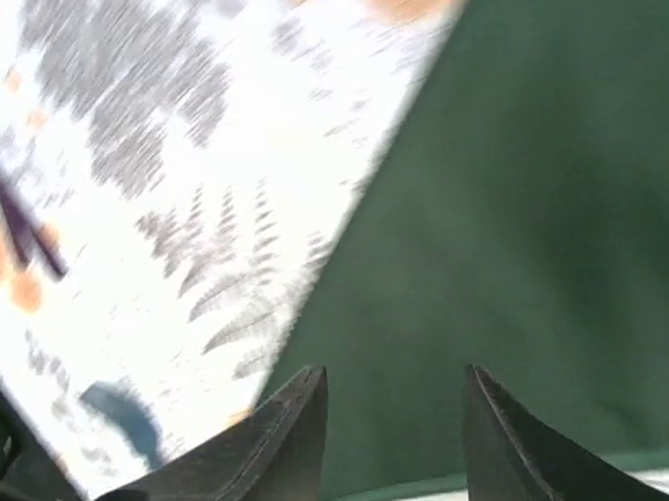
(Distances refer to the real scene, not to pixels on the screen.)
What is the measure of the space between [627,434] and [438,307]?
0.093m

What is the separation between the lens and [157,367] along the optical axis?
0.355 m

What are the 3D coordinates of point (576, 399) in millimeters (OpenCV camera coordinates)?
(99, 60, 249)

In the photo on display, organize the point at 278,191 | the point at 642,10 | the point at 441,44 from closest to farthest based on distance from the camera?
the point at 642,10, the point at 441,44, the point at 278,191

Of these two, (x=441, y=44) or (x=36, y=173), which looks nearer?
(x=441, y=44)

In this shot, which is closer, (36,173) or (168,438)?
(168,438)

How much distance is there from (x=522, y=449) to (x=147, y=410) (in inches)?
12.01

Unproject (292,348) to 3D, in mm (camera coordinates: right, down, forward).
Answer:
(-20, 48, 313)

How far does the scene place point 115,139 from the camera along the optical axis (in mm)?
361

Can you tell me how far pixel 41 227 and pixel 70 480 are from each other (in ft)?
0.498

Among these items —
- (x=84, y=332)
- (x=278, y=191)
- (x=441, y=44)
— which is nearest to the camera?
(x=441, y=44)

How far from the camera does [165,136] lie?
34.5 centimetres

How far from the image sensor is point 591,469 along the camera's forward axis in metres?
0.082

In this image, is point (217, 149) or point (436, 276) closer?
point (436, 276)

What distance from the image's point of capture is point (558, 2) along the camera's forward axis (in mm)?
249

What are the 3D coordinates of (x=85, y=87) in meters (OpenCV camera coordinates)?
(-0.134, -0.088, 0.369)

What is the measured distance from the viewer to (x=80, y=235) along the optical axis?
37.7 cm

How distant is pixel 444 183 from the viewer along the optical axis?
0.896ft

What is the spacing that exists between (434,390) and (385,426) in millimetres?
30

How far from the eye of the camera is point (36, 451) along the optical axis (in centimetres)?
40.6

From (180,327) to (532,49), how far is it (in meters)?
0.220

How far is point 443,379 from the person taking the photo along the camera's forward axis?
276 millimetres

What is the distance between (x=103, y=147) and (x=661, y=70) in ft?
0.919
